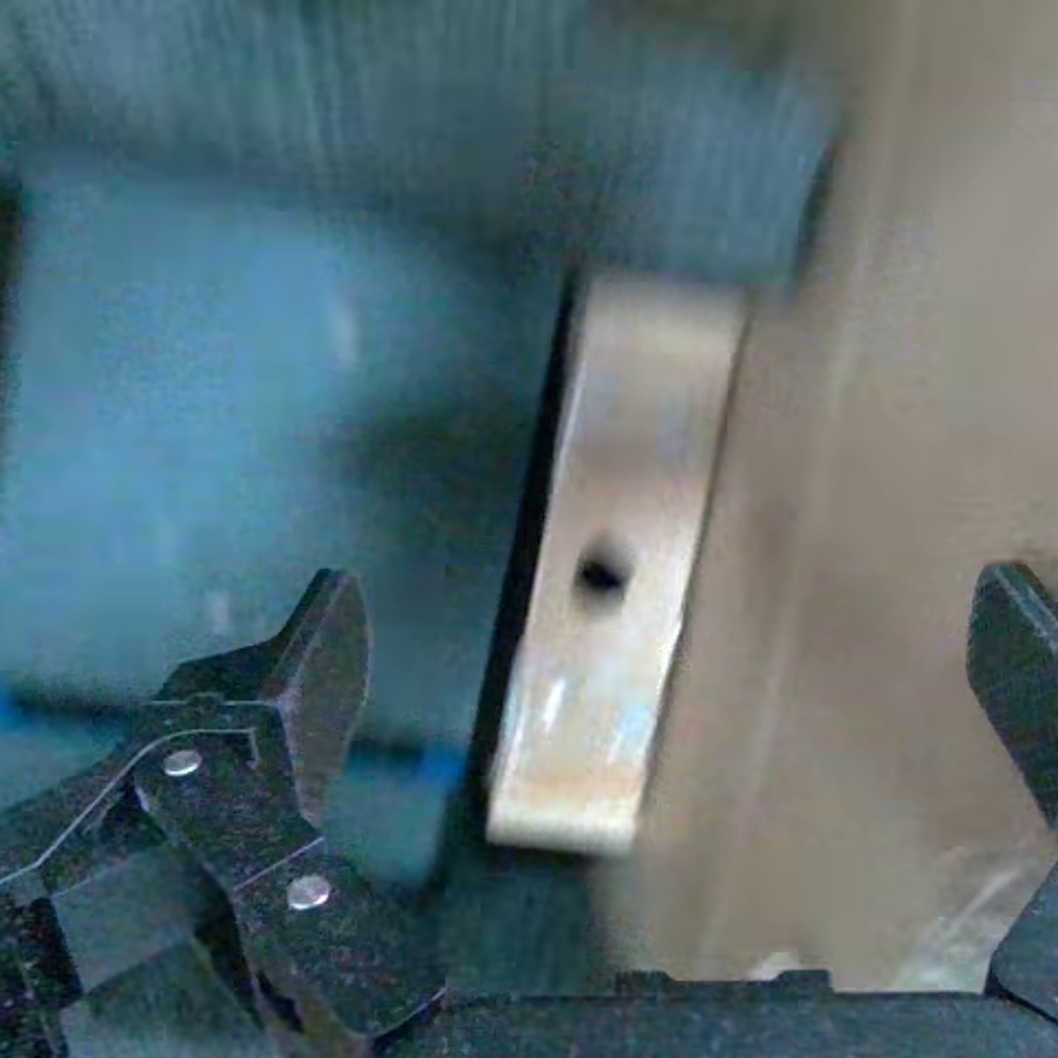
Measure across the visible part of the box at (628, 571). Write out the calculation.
Physical size ≈ 5.0 cm
Edges: (538, 554), (688, 583)
Apparent size = √((688 − 538)² + (583 − 554)²) = 153 px
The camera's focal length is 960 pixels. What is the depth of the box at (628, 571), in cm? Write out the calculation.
Distance from the camera = focal length × physical size / apparent size = 960 × 5.0 / 153 = 31.4 cm
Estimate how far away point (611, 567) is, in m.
0.31
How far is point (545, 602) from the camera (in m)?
0.31
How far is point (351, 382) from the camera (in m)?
0.29
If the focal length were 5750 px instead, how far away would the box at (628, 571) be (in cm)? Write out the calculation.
Distance from the camera = focal length × physical size / apparent size = 5750 × 5.0 / 153 = 187.9 cm
